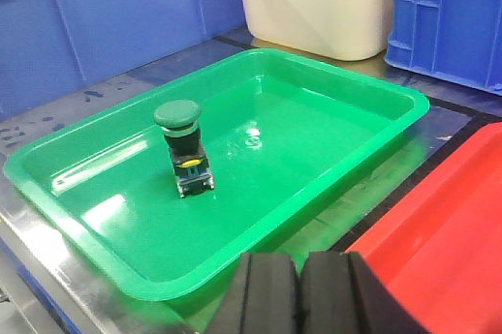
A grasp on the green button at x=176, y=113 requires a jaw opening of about 3.5 cm.
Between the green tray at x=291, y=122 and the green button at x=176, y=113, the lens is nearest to the green button.
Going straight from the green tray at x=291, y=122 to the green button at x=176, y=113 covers 15.6 cm.
